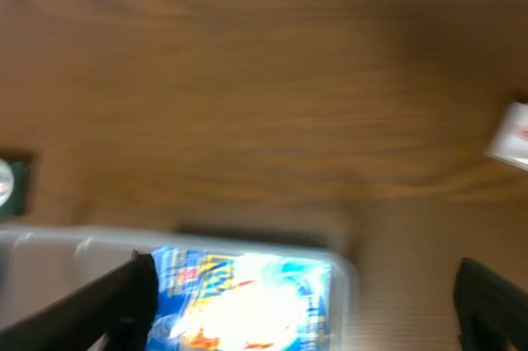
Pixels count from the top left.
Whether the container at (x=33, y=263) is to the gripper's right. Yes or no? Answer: No.
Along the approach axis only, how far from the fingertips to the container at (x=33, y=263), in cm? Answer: Around 23.2 cm forward.
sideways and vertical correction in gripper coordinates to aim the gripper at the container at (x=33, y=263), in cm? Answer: Shift 31.2 cm left and 20.3 cm down.
